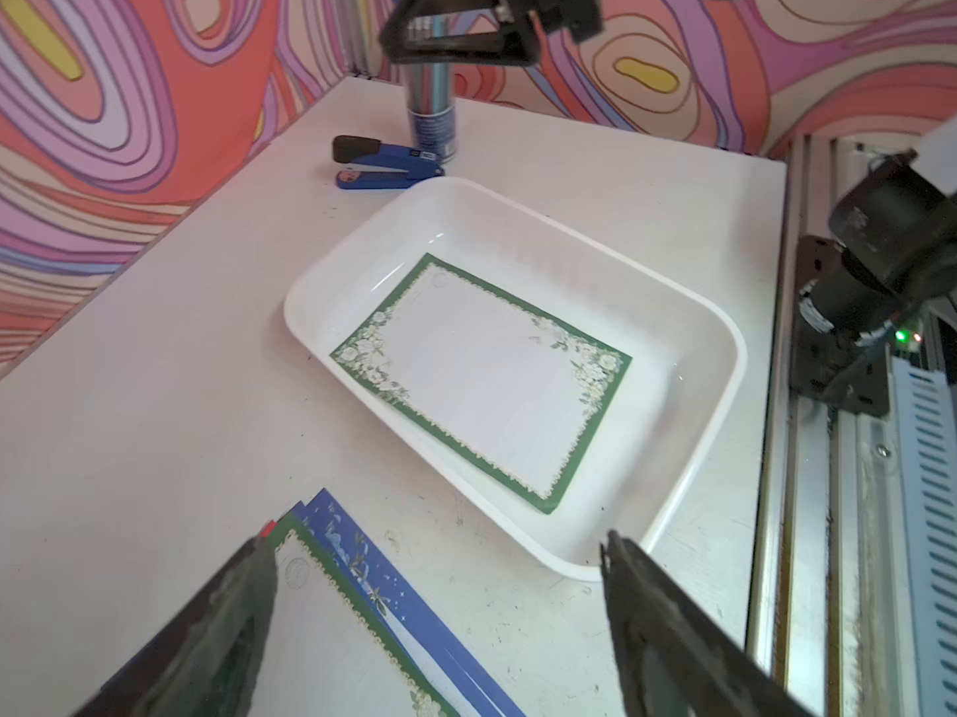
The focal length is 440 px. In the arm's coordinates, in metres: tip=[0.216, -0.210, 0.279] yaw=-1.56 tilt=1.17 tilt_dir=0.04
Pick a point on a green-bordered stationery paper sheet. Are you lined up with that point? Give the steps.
Green-bordered stationery paper sheet: at (501, 379)
Spot straight below the gripper: (465, 664)
Offset right in the picture ≈ 0.043 m
Offset up in the picture ≈ 0.203 m
Picture right, in the arm's axes = (cos(yaw), sin(yaw)) = (cos(-1.56), sin(-1.56)) = (0.011, -1.000)
Picture up, in the arm's axes = (-sin(yaw), cos(yaw)) = (1.000, 0.011)
Move = offset right × picture right + offset up × picture up = 0.043 × (0.011, -1.000) + 0.203 × (1.000, 0.011) = (0.203, -0.041) m
Target = tip + move = (0.216, -0.210) + (0.203, -0.041) = (0.419, -0.251) m
Distance to move = √(0.203² + (-0.041)²) = 0.207 m
Lined up (within 0.02 m)? 0.207 ≥ 0.02, so no
